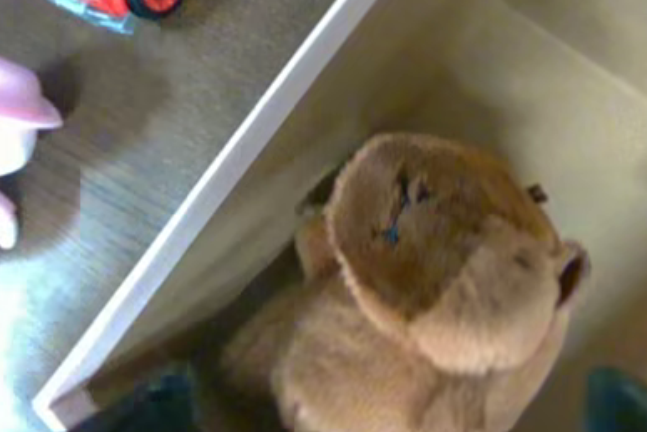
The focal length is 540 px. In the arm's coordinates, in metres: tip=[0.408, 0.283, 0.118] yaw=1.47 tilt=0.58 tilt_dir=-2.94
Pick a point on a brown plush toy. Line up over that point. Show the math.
Brown plush toy: at (398, 354)
Where the gripper would land: (426, 354)
Gap right in the picture ≈ -0.009 m
Gap up in the picture ≈ -0.002 m
Picture right, in the arm's axes = (cos(yaw), sin(yaw)) = (cos(1.47), sin(1.47)) = (0.101, 0.995)
Picture up, in the arm's axes = (-sin(yaw), cos(yaw)) = (-0.995, 0.101)
Move = gap right × picture right + gap up × picture up = -0.009 × (0.101, 0.995) + (-0.002) × (-0.995, 0.101) = (0.001, -0.009) m
Goal = tip + move = (0.408, 0.283) + (0.001, -0.009) = (0.409, 0.274) m
Distance to move = √(0.001² + (-0.009)²) = 0.009 m
Already lined up (within 0.02 m)? 0.009 < 0.02, so yes
